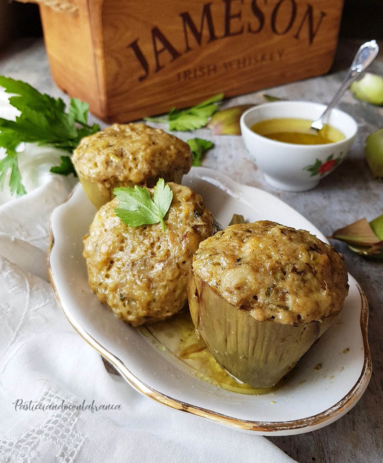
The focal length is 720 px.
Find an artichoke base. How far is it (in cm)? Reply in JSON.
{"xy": [248, 337], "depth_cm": 34.8}
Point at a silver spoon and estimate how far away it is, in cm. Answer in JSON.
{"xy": [350, 77], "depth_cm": 57.6}
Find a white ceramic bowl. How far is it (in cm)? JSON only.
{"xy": [294, 156], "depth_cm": 51.3}
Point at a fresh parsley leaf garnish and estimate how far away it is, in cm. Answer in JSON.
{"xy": [190, 115], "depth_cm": 65.3}
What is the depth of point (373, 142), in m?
0.572
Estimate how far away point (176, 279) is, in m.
0.382
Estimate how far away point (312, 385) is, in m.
0.363
